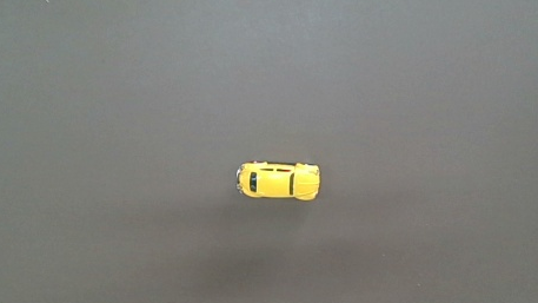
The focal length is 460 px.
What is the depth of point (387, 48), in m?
0.588
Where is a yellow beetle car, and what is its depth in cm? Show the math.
Pixel: (258, 178)
Opposite edges: (236, 179), (319, 182)
Size in the image = sqrt((319 - 236)**2 + (182 - 179)**2) = 83 px
Real size ~ 10.9 cm
Distance = focal length * real size / size in the image = 460 * 10.9 / 83 = 60.4 cm
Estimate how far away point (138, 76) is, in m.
0.597
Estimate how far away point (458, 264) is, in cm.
64.4
